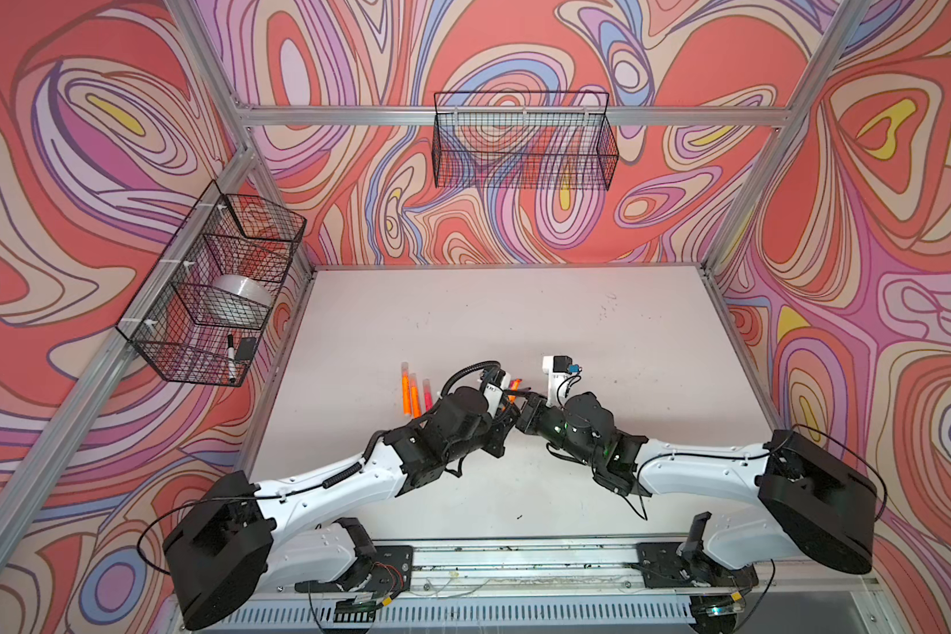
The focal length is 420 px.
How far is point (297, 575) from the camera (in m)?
0.55
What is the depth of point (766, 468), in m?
0.47
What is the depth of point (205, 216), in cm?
78.5
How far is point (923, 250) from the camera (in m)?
0.66
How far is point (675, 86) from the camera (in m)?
0.91
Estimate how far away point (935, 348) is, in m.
0.64
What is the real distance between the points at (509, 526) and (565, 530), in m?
0.10
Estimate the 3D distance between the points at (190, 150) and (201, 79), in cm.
15.8
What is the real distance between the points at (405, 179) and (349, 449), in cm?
72.3
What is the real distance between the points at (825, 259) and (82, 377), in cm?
127.5
